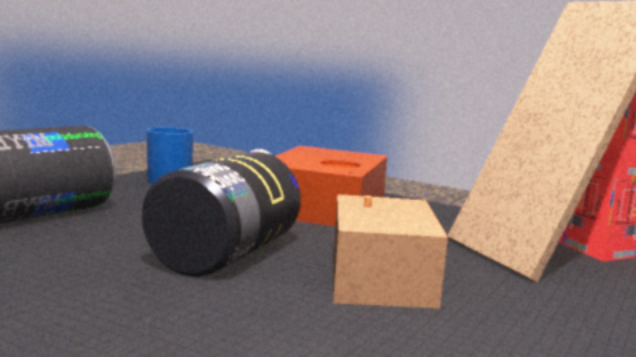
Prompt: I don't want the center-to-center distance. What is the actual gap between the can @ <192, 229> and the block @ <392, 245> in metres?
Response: 0.033

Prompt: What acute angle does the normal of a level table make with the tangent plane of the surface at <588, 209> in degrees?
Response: 0

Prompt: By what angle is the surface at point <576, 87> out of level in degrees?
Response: 64

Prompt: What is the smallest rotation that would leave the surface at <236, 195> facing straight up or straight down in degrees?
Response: 53

